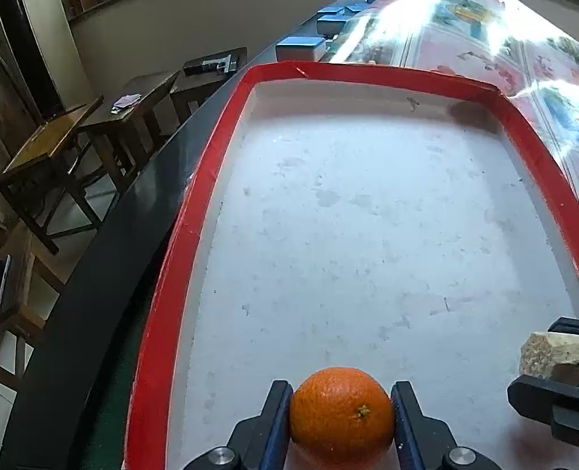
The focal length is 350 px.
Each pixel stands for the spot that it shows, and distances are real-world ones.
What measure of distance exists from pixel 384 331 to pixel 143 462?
0.113m

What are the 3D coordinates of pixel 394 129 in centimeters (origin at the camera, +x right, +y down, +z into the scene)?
(7.3, -8.0, 23.7)

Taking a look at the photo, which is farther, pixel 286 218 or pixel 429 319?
pixel 286 218

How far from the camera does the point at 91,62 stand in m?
1.449

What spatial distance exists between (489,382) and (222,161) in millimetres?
193

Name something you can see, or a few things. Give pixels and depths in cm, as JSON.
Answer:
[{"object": "red-rimmed white tray", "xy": [537, 149], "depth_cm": 18.2}]

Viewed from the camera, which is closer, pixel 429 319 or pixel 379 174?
pixel 429 319

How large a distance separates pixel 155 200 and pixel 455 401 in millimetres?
210

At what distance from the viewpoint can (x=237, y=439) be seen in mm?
82

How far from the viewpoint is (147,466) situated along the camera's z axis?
3.94 inches

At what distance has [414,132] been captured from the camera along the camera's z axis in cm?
23.4

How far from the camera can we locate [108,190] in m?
1.588

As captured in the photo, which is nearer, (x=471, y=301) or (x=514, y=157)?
(x=471, y=301)

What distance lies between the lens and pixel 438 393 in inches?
4.69

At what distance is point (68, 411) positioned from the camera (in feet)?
0.440

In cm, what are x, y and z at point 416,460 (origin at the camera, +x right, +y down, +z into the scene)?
(3.0, 5.5, 6.7)

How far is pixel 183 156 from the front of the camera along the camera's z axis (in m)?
0.252

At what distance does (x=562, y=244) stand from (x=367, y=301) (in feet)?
0.406
